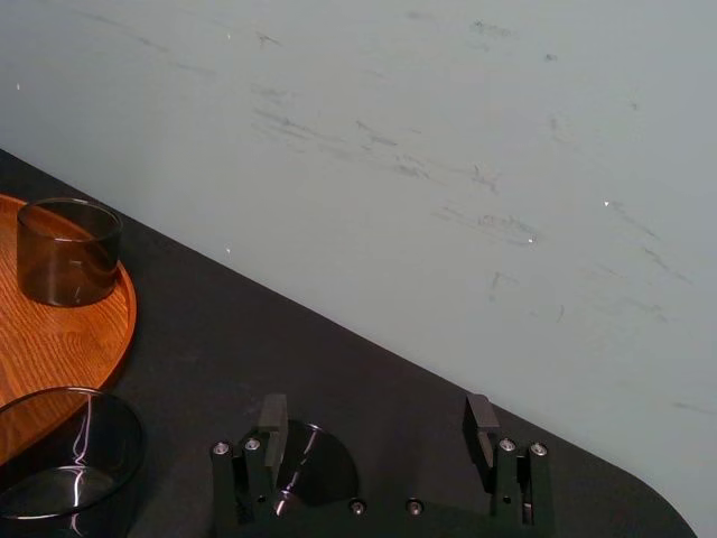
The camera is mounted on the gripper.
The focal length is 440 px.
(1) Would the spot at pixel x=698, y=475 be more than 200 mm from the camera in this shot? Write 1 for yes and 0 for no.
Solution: 1
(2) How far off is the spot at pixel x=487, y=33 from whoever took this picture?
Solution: Looking through the camera, the spot at pixel x=487, y=33 is about 33.4 cm away.
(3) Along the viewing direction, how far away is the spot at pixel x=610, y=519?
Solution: The spot at pixel x=610, y=519 has a depth from the camera of 34.6 cm.
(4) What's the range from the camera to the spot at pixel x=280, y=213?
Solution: The spot at pixel x=280, y=213 sits 43.8 cm from the camera.
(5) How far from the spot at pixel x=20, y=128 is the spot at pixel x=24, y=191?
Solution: distance from the spot at pixel x=24, y=191 to the spot at pixel x=20, y=128 is roughly 10.6 cm
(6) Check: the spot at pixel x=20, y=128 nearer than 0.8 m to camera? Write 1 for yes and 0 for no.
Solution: 1
